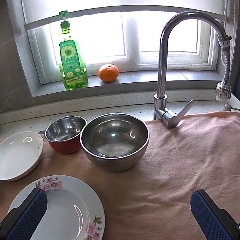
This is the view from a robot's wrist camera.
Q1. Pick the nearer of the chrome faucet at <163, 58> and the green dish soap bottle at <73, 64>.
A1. the chrome faucet

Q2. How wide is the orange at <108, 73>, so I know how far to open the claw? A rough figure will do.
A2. 8 cm

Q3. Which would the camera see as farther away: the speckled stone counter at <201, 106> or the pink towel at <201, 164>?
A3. the speckled stone counter

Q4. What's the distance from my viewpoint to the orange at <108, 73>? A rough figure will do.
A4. 57 cm

